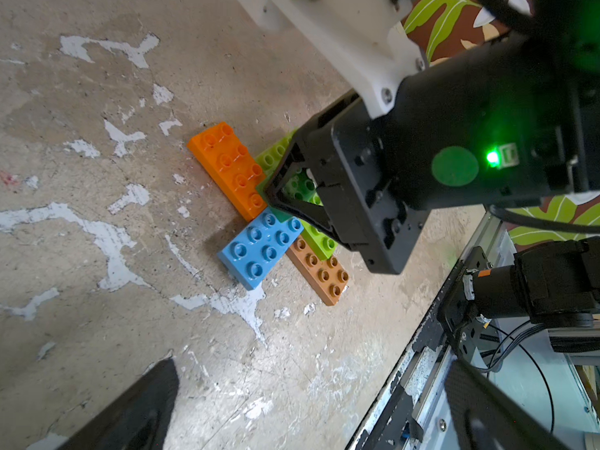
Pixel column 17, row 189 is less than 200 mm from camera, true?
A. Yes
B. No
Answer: A. Yes
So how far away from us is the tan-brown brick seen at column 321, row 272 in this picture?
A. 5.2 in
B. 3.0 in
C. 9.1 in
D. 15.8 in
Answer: C. 9.1 in
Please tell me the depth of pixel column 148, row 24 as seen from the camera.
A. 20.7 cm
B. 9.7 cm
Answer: A. 20.7 cm
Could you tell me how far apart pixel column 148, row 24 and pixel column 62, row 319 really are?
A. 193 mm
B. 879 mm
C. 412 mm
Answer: A. 193 mm
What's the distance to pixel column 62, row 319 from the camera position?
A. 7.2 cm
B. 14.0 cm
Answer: B. 14.0 cm
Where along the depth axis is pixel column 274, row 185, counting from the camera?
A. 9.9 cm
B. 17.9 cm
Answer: B. 17.9 cm
